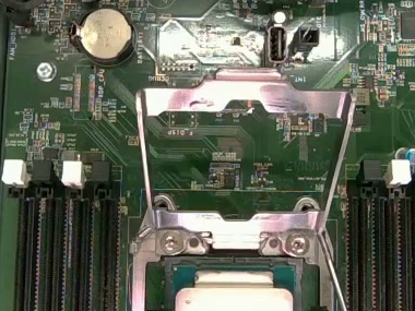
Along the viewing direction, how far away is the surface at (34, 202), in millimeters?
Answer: approximately 163 mm
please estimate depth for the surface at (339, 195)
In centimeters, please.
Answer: approximately 16.6 cm
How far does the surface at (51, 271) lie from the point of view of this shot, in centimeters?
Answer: approximately 16.3 cm
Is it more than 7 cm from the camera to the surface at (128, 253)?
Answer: yes
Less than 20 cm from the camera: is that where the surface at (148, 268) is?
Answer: yes
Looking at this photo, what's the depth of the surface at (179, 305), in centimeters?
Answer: approximately 15.4 cm
